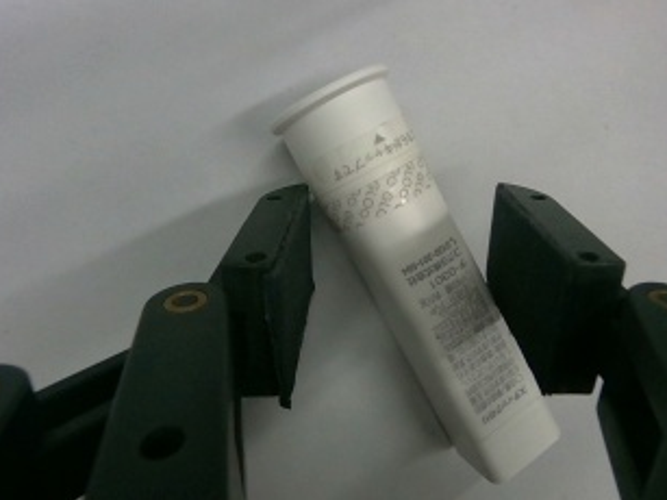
<question>Estimate the actual length of the white tube located at (420,268). Measure in centimeters. A rough figure will do.</question>
<answer>9</answer>
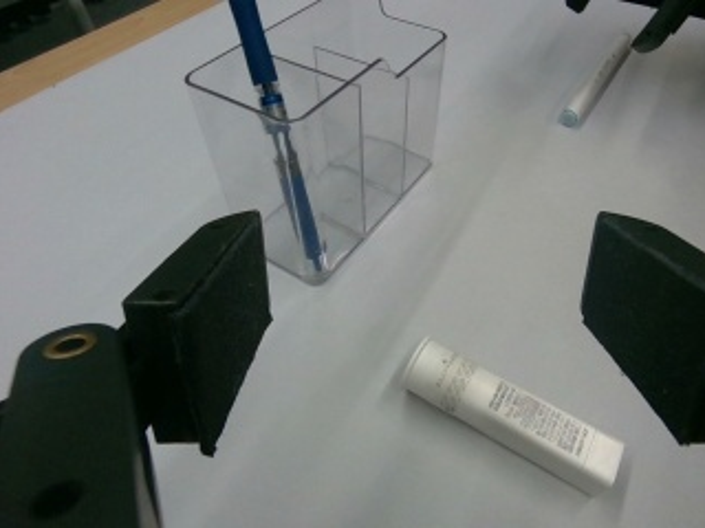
<question>Estimate the actual length of the tube located at (516,414). Measure in centimeters. A rough figure will do.</question>
<answer>9</answer>
